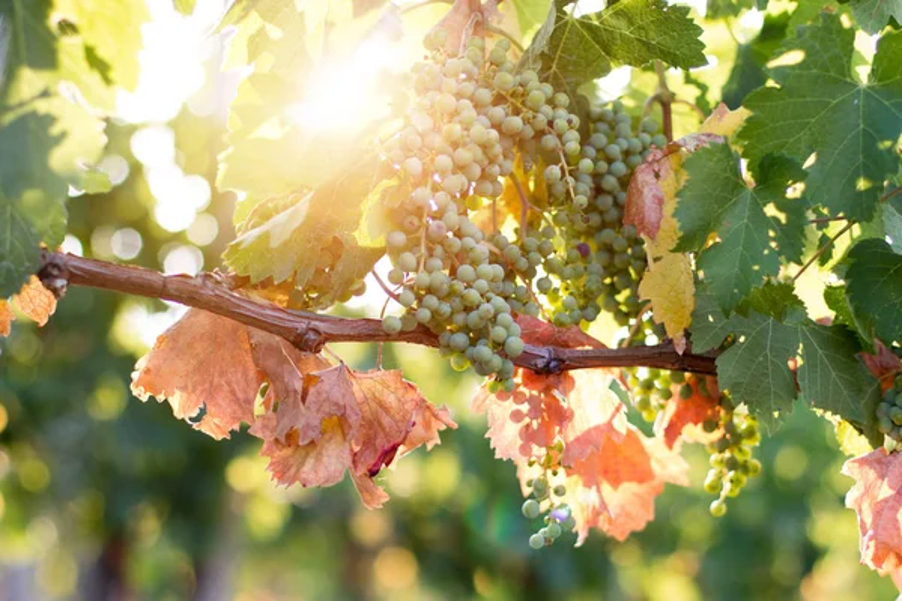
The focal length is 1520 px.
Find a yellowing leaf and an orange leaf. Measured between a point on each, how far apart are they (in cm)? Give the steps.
Yellowing leaf: at (671, 292), depth ≈ 105.6 cm
Orange leaf: at (202, 371), depth ≈ 104.8 cm
Gap in the image plane ≈ 32.9 cm
Depth gap = 105.6 − 104.8 = 0.8 cm
Distance = √(gap in the image plane² + depth gap²) = √(32.9² + 0.8²) = 32.9 cm
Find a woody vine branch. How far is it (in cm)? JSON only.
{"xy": [326, 329], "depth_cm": 101.5}
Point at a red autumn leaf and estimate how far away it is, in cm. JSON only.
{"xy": [349, 428], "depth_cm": 103.0}
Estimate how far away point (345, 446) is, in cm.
103.0
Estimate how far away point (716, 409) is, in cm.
118.9
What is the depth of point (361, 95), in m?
1.008
